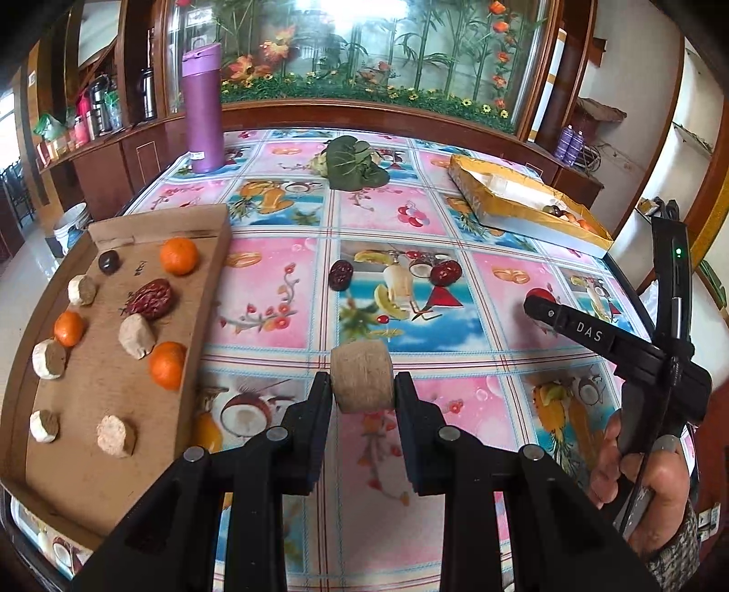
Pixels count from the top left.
> Find the distance between the cardboard tray located at (205, 291) and the red date located at (151, 298).
A: 2.0 in B: 5.3 in C: 3.3 in
A
> Give me the depth of the purple bottle located at (203, 107).
A: 11.4 in B: 7.1 in
A
> Camera distance of the red date located at (151, 298)?
A: 6.7 in B: 3.3 in
A
> does the cardboard tray located at (205, 291) exceed 14 in in distance from the camera
A: Yes B: No
B
> How much further from the camera does the point at (489, 126) appear to be than the point at (435, 327)?
A: 34.1 in B: 69.8 in
A
> Does the gap between the lens and the point at (584, 325) exceed 3 in?
A: No B: Yes
B
> Next, the distance between the purple bottle located at (203, 107) and the point at (525, 431).
A: 21.5 in B: 13.0 in
A
